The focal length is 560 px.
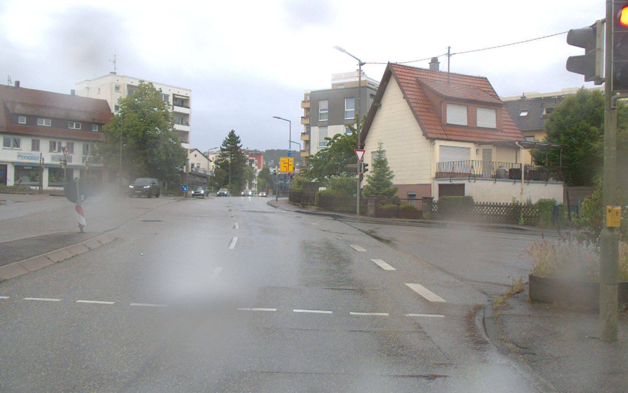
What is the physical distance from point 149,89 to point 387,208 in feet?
165

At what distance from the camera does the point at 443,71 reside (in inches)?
1475

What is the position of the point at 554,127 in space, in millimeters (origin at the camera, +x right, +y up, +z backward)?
(17296, 4717, -40224)

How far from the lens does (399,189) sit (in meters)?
35.3

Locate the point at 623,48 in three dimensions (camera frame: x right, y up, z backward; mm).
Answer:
(2937, 1332, -5261)

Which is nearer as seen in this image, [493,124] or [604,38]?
[604,38]

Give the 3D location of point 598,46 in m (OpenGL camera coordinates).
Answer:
(2.90, 1.46, -5.67)

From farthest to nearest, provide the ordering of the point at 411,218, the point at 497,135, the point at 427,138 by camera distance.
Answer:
the point at 497,135 → the point at 427,138 → the point at 411,218

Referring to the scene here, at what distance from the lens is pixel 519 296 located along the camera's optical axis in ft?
25.4

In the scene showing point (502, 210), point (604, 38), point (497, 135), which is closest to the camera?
point (604, 38)

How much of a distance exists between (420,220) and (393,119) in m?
10.8

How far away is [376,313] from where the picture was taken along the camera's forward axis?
23.1ft

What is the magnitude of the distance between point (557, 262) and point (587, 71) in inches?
111

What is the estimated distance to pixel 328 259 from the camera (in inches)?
478

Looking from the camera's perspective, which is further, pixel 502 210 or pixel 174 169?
pixel 174 169

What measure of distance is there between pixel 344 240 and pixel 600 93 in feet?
104

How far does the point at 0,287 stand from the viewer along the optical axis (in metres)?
8.10

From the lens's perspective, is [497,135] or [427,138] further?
[497,135]

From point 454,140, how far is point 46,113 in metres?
59.7

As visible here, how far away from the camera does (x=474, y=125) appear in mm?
34718

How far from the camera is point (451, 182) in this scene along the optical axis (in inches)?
1235

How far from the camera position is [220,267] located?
35.1 ft

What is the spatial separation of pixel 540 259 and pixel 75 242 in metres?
11.3
